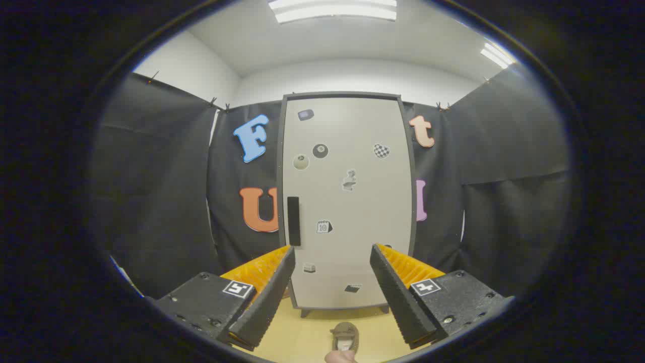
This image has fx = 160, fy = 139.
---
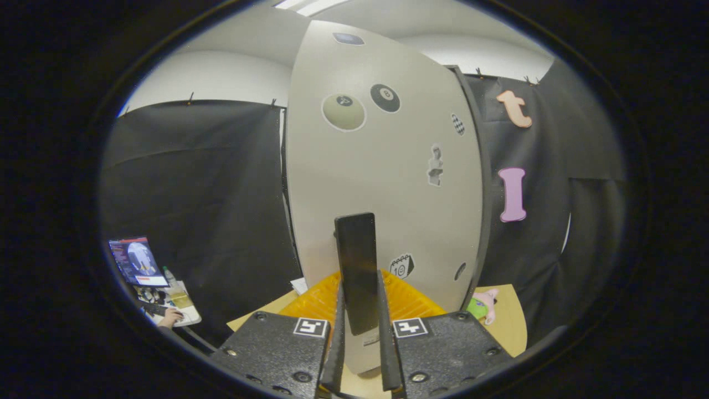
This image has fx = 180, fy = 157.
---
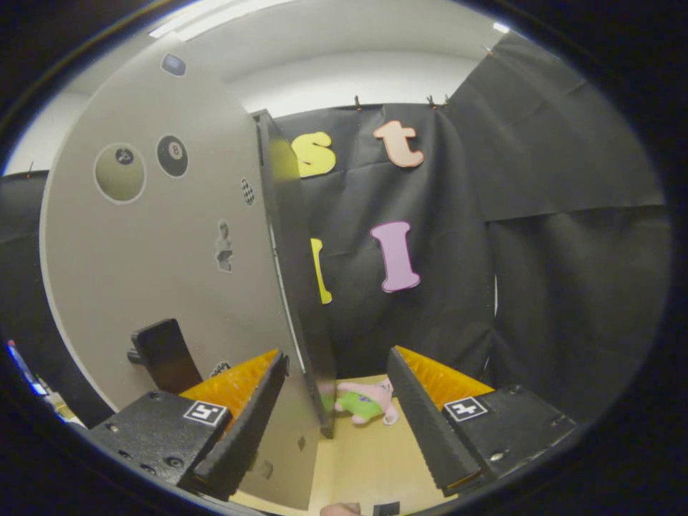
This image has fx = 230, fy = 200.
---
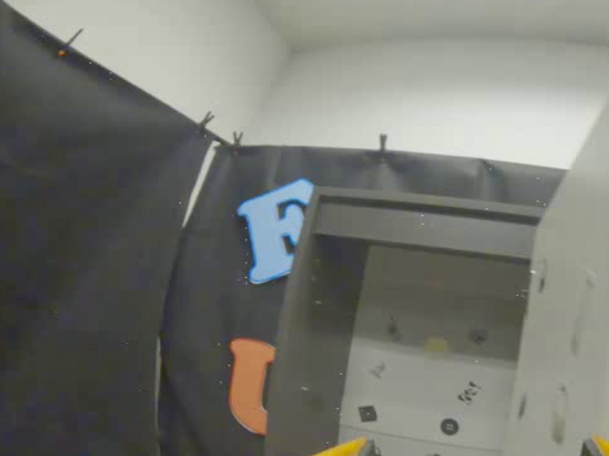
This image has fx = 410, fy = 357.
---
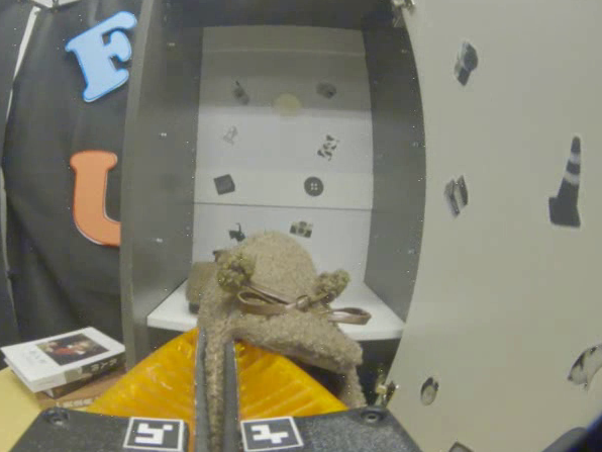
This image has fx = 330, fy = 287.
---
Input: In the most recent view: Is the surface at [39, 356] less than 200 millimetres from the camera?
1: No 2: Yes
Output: 1: No
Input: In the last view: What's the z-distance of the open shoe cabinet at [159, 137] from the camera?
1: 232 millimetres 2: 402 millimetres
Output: 2: 402 millimetres
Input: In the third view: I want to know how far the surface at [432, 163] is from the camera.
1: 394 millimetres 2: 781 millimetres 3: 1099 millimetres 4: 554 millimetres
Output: 2: 781 millimetres
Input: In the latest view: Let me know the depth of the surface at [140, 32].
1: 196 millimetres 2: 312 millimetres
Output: 2: 312 millimetres
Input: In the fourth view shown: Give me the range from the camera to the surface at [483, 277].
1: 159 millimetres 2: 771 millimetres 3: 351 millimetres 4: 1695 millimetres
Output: 2: 771 millimetres
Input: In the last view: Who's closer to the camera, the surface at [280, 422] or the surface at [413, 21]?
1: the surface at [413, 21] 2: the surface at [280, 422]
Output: 2: the surface at [280, 422]
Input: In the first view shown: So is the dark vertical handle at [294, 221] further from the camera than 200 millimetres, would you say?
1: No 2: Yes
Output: 2: Yes
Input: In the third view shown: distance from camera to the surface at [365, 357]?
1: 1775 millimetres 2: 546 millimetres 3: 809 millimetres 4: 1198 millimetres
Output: 3: 809 millimetres
